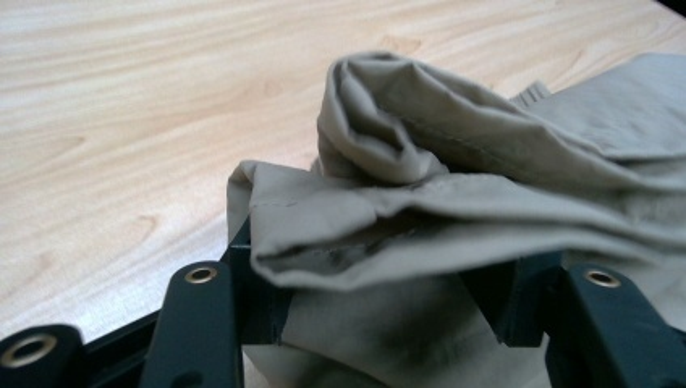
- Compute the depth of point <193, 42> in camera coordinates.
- 23.4 centimetres
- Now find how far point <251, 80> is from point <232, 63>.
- 2.0 centimetres
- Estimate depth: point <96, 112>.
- 19.2 centimetres
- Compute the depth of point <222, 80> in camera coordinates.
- 21.9 centimetres
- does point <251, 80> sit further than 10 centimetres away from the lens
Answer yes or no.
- Yes
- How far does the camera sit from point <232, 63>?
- 22.8 centimetres
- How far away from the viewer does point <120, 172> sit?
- 17.4 centimetres
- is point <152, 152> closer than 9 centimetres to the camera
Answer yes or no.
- No
